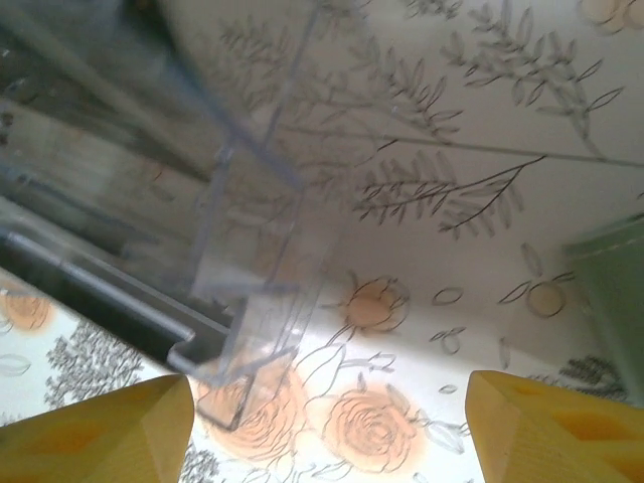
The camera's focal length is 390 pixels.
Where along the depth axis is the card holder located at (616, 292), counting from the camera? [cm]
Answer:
8.7
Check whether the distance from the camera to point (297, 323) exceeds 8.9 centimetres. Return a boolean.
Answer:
true
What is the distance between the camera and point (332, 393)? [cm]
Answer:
12.5
